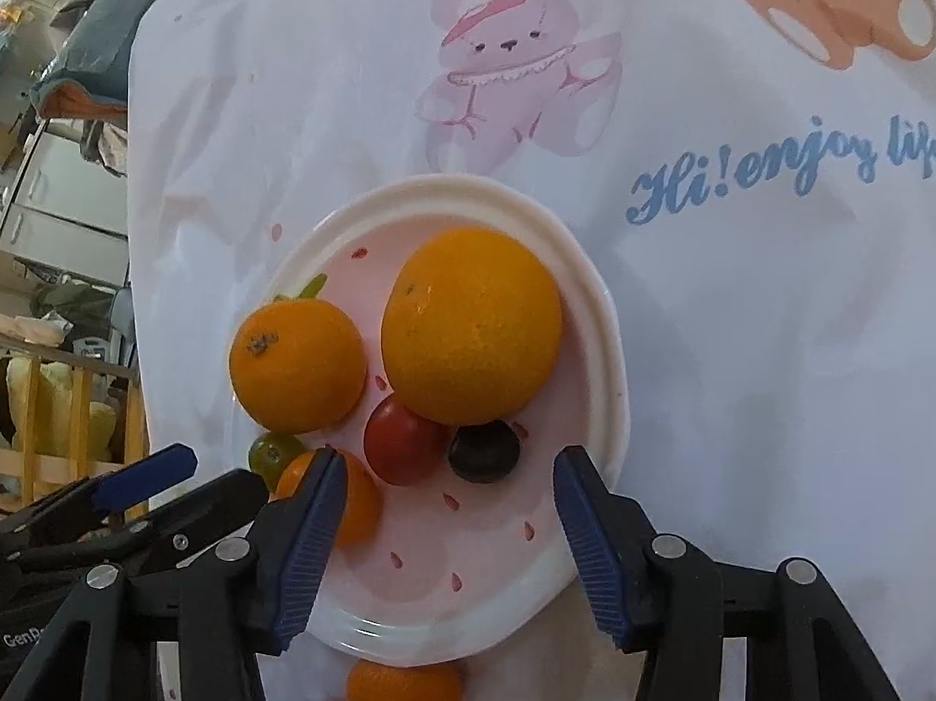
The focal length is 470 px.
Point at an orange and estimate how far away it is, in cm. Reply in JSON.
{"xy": [297, 359], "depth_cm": 17.8}
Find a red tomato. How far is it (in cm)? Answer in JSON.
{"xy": [402, 445], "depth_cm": 16.4}
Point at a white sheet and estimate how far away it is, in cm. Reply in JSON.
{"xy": [852, 342], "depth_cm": 9.3}
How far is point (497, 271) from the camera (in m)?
0.134
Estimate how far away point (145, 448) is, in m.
1.179
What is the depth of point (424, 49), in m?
0.225
